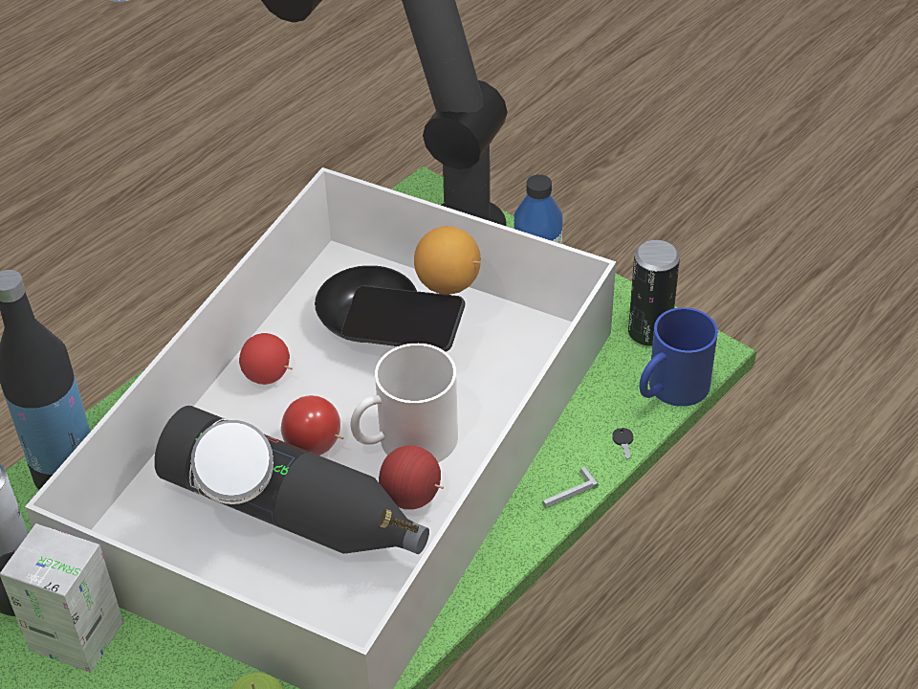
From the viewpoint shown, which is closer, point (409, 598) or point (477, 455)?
point (409, 598)

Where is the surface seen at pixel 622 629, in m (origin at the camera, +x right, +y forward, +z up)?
(0.248, 2.385, -0.433)

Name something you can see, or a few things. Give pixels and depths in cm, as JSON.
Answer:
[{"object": "can", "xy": [231, 461], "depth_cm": 163.4}, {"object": "bolt", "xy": [396, 522], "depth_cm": 163.0}]

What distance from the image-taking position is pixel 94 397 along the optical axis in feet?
8.985

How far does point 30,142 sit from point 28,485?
63.90 inches

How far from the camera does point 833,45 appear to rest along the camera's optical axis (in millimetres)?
3418

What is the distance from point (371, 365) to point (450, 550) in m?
0.352

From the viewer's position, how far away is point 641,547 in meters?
2.490

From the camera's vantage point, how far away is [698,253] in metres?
2.965

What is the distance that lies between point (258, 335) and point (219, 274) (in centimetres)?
113.0

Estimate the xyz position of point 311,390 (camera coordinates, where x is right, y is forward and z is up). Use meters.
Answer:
(-0.176, 1.864, -0.055)

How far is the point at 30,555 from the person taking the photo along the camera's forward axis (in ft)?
5.048

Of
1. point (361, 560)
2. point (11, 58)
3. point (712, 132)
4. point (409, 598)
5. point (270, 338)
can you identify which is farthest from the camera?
point (11, 58)

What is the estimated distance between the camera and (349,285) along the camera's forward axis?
77.30 inches

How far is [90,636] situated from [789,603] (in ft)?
3.989

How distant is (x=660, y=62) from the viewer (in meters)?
3.387

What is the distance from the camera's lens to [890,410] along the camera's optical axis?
268.2 cm

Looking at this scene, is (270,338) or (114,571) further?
(270,338)
